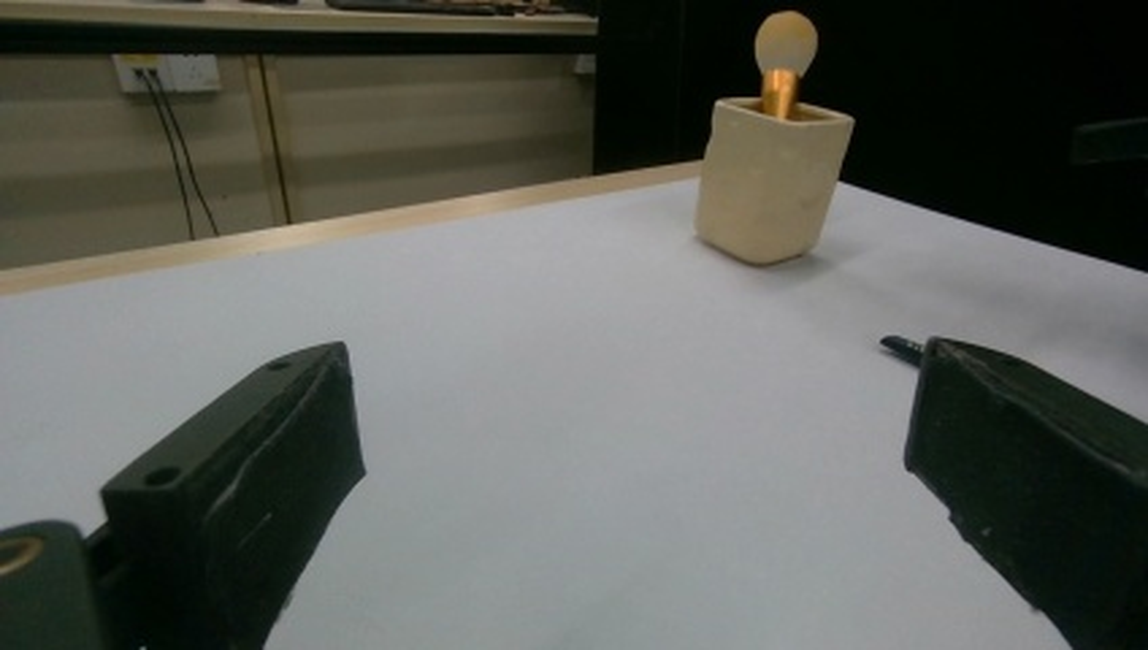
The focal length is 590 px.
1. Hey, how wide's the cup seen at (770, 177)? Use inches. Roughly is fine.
4 inches
